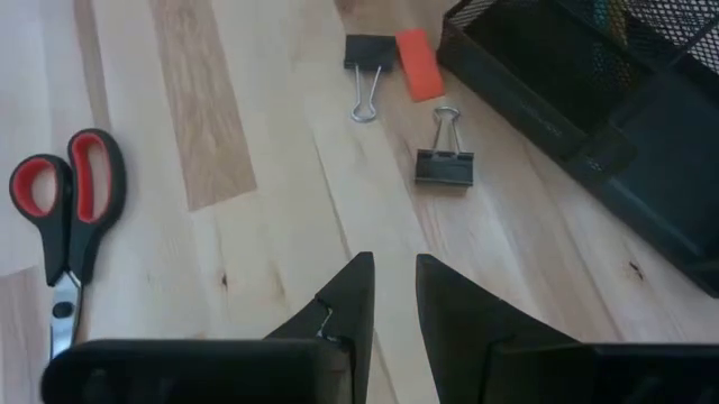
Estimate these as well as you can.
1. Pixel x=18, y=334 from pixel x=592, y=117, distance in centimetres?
The distance is about 37.0 cm.
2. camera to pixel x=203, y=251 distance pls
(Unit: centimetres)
22.3 cm, roughly.
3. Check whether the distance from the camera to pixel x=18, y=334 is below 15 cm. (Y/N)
N.
